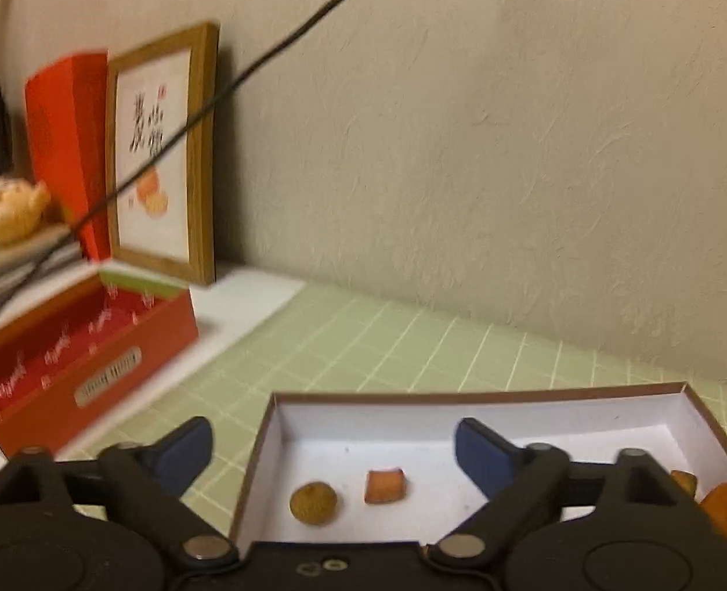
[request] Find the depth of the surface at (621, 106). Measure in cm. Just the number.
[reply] 31.3
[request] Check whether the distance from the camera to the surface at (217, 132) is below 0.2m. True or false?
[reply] false
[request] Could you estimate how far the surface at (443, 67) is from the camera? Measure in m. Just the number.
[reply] 0.376
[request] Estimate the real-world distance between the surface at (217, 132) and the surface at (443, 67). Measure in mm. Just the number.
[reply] 315
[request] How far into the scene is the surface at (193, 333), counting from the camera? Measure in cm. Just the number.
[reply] 41.1
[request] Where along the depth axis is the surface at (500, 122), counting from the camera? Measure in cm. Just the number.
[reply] 37.6
